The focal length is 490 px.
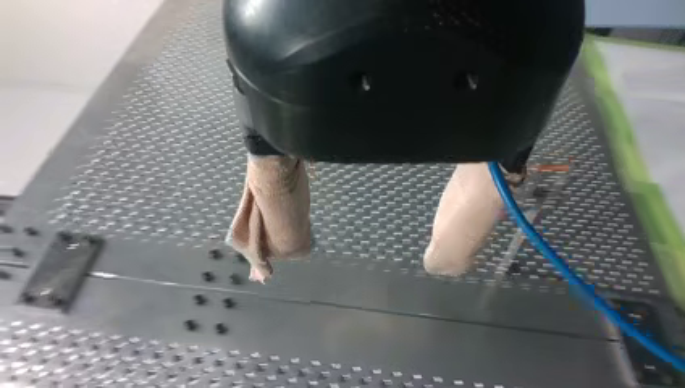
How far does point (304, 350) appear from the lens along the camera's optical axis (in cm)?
49.2

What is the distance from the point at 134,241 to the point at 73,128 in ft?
0.785

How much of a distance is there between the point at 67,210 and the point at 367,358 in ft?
1.305

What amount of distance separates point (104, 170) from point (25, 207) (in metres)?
0.100

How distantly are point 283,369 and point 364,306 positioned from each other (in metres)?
0.109

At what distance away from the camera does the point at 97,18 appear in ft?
3.513

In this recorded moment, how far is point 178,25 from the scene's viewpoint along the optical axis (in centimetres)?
90.7

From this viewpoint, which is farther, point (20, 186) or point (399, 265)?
point (20, 186)

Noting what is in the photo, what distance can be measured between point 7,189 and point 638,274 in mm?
838

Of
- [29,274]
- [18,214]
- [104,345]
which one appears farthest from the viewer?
[18,214]

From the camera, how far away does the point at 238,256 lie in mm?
561

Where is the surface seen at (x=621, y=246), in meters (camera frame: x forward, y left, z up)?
(0.620, -0.343, -0.047)

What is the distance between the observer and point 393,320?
0.522 metres

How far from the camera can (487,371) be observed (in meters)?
0.491

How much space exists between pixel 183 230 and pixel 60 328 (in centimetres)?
16.2

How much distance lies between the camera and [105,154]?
0.663 metres

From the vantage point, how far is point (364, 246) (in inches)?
23.17

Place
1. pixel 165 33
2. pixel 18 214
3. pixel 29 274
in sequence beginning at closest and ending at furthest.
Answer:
1. pixel 29 274
2. pixel 18 214
3. pixel 165 33

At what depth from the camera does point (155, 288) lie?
0.528 m

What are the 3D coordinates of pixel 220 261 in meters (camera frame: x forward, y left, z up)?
(0.559, 0.145, -0.059)

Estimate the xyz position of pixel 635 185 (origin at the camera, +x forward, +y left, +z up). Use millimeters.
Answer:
(702, -409, 34)

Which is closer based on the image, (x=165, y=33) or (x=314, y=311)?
(x=314, y=311)

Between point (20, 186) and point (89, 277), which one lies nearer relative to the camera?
point (89, 277)
